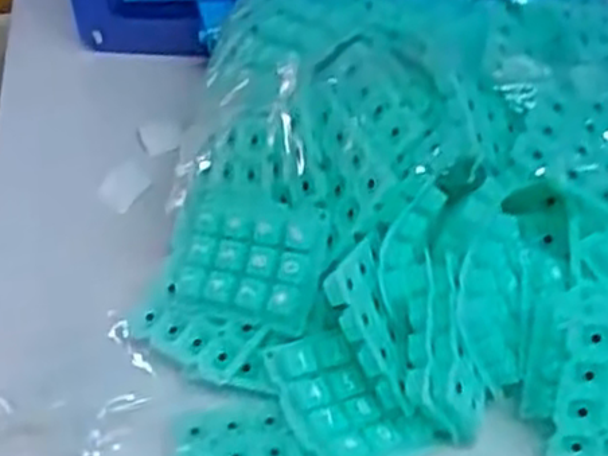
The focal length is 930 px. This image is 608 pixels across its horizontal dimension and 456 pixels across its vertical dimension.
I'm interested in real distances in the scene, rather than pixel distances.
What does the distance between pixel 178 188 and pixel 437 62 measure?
0.118 m

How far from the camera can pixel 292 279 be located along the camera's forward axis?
35.7 cm

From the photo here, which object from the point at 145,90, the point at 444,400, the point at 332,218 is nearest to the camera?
the point at 444,400

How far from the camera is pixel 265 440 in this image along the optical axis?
13.55 inches

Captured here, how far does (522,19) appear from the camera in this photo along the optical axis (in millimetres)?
413

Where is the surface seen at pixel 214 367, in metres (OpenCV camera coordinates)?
(-0.035, 0.054, 0.360)

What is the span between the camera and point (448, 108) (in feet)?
1.180

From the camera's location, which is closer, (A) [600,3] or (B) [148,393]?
(B) [148,393]

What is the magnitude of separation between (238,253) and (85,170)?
15.4 cm

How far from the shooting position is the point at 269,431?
1.134 feet

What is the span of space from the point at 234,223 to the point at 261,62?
76mm

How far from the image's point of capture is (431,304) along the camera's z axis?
13.22 inches

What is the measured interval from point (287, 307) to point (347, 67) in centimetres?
10.3

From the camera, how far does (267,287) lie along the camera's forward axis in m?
0.360

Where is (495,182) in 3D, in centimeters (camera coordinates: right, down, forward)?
(7.2, -1.7, 35.5)

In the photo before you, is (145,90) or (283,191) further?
(145,90)

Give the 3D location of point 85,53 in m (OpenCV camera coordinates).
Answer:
(-0.132, -0.106, 0.556)

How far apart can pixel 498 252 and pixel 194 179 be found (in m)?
0.125

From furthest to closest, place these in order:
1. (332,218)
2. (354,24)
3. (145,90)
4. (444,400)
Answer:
(145,90) > (354,24) > (332,218) > (444,400)

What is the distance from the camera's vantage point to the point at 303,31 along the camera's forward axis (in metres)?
0.411

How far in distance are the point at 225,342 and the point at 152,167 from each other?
0.469 feet

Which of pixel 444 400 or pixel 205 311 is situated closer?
pixel 444 400

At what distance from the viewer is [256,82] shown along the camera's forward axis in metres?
0.397
